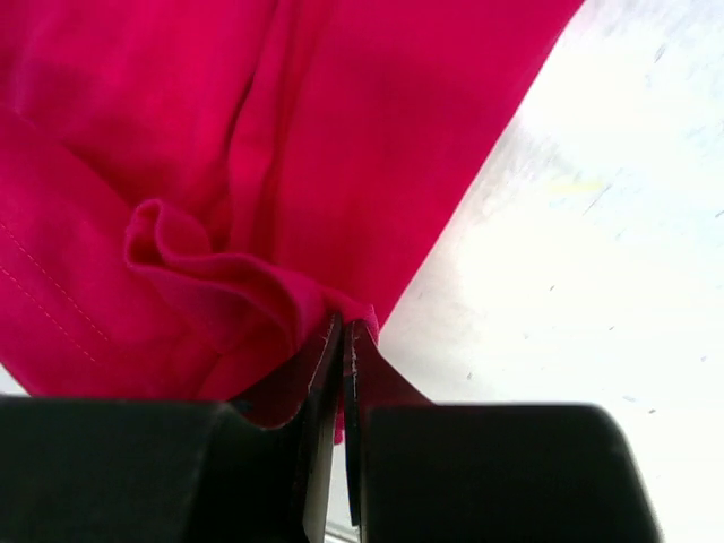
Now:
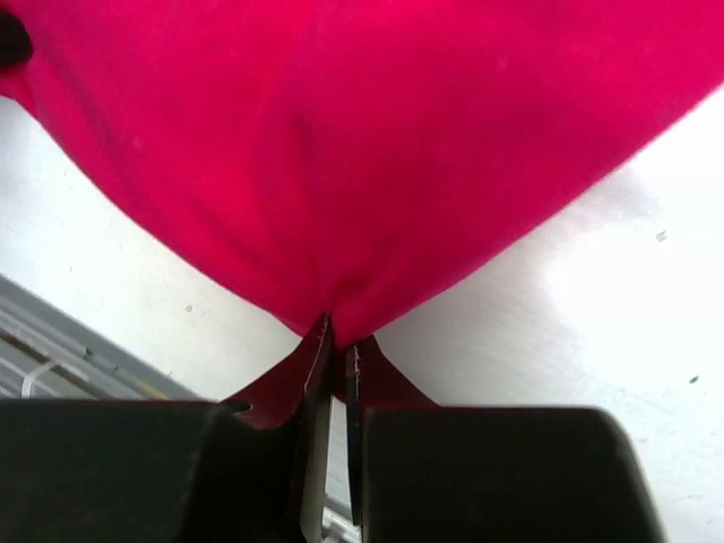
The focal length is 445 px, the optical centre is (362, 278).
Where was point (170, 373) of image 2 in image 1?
hidden
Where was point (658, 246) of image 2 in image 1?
[468, 380]
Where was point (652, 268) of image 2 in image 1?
[466, 391]
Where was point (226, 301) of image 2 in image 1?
hidden
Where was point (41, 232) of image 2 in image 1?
hidden
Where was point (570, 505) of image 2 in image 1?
on the gripper
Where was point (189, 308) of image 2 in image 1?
hidden
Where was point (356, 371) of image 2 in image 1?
on the gripper
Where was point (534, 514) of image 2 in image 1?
on the gripper
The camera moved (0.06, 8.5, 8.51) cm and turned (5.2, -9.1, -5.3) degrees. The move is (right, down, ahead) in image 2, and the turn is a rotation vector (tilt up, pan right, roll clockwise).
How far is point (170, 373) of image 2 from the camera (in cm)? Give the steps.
Match in image 1: hidden, so can't triangulate
Depth by eye ≈ 18.5 cm
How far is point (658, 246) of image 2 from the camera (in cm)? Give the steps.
Match in image 1: (468, 380)
Lens distortion: small
With the camera's turn undone = (468, 380) rotated by (-5.2, 9.1, 5.3) degrees = (537, 444)
Parallax in y = 444 - 246 = 198 px
Pixels from centre = 444 - 278 = 166 px
Depth = (focal length × move down - pixels from centre × move ahead) / parallax = (445 × 8.5 - 166 × 8.51) / 198 = (3782.5 - 1412.66) / 198 = 2369.84 / 198 = 12.0 cm
